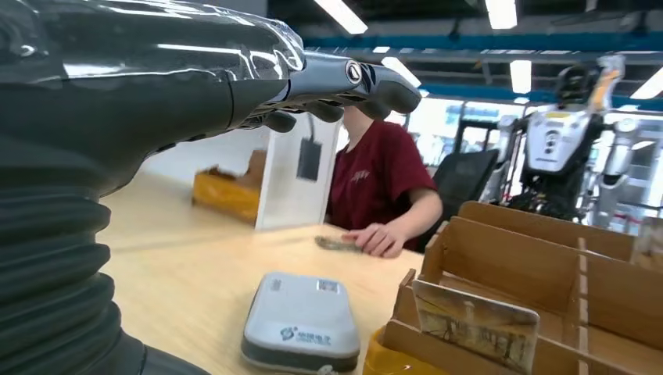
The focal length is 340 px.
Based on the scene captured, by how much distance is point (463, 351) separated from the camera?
0.160 metres

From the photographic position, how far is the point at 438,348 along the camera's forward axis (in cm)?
16.6
